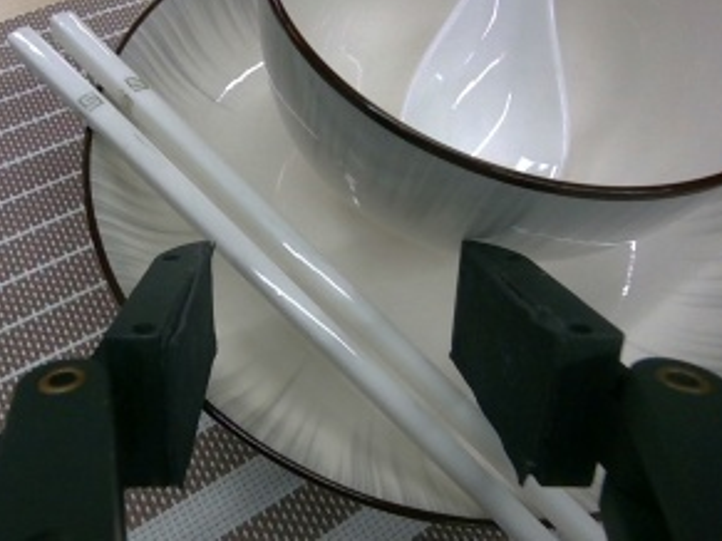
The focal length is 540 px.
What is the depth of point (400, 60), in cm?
14.9
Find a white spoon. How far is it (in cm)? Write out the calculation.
Location: (497, 58)
Edge pixels: (423, 62), (561, 62)
Span in the image = 561 - 423 = 138 px
True span ≈ 3.6 cm
Distance from the camera = focal length * true span / span in the image = 540 * 3.6 / 138 = 14.1 cm
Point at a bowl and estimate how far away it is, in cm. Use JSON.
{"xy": [413, 132], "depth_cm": 8.6}
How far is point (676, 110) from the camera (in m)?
0.127
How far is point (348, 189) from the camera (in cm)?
11.0
